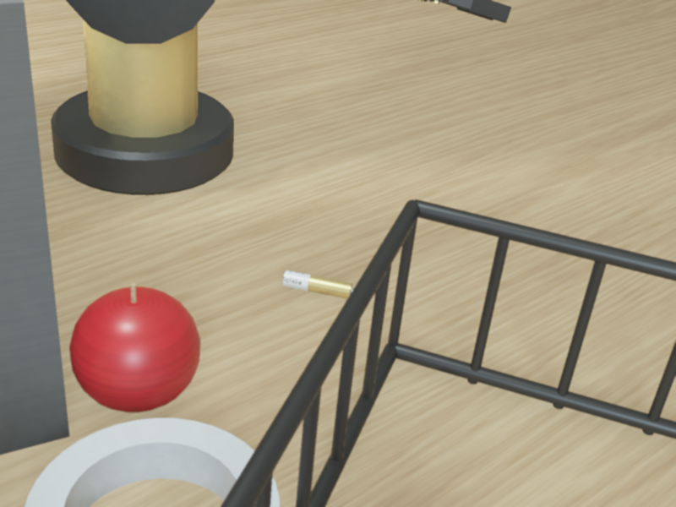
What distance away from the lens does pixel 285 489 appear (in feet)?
1.397

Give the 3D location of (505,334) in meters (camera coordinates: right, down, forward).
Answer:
(0.104, 0.050, 0.547)

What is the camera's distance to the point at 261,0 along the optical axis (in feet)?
3.539

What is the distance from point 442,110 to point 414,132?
63 mm

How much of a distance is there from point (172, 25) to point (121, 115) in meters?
0.086

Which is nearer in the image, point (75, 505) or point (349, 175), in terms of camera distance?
point (75, 505)

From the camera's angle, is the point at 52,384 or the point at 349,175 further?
the point at 349,175

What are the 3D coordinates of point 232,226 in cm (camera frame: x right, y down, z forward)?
(-7.5, -1.9, 62.6)

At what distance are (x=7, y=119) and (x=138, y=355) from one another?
0.439 ft

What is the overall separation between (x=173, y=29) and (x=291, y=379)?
0.261 metres

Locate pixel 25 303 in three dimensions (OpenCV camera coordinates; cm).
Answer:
(-13.9, 2.2, 39.1)

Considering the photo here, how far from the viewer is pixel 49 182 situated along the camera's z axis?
0.656 m

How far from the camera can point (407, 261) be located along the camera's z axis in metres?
0.478

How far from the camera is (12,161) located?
354 millimetres

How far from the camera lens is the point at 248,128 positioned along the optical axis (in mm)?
766

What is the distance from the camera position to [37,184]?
14.35 inches

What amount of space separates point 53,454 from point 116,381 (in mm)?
49

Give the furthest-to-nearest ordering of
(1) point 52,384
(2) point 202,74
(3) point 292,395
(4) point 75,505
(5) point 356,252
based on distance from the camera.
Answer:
(2) point 202,74 → (5) point 356,252 → (1) point 52,384 → (4) point 75,505 → (3) point 292,395

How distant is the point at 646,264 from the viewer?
0.431m

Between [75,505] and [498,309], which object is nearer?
[75,505]

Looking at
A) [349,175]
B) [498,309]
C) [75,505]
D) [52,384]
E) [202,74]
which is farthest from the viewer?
[202,74]

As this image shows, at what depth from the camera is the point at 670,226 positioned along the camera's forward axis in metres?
0.684

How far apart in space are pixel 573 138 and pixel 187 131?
359mm
